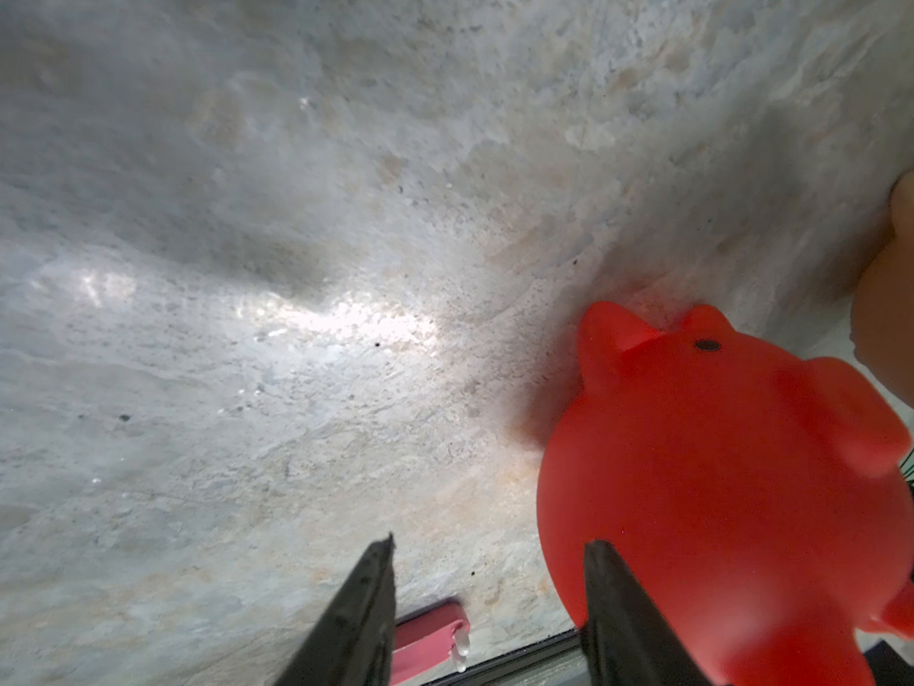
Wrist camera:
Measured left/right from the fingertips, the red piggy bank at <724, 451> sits 62 mm right.
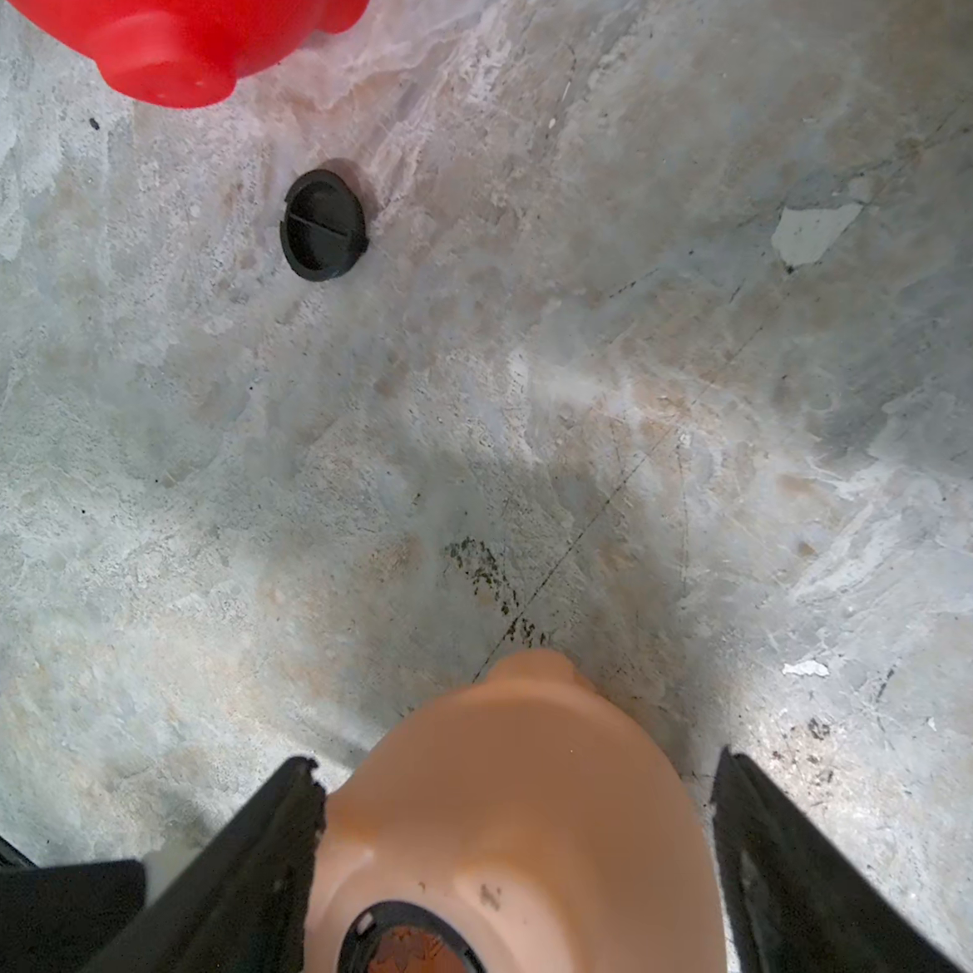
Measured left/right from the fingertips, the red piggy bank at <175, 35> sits 87 mm left.
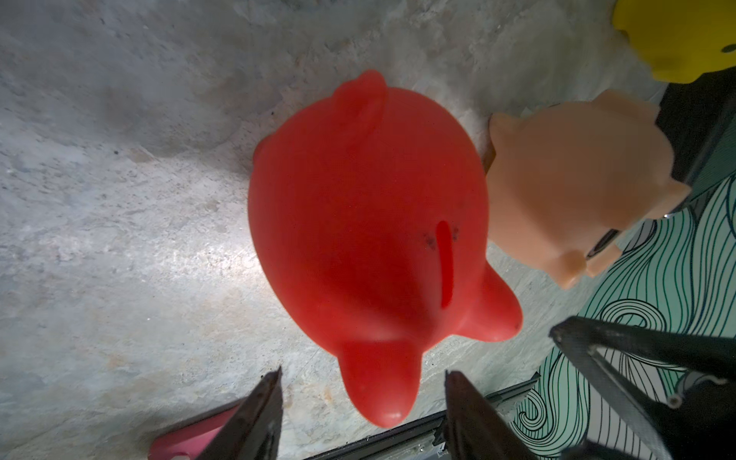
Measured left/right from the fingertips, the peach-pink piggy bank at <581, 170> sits 130 mm right.
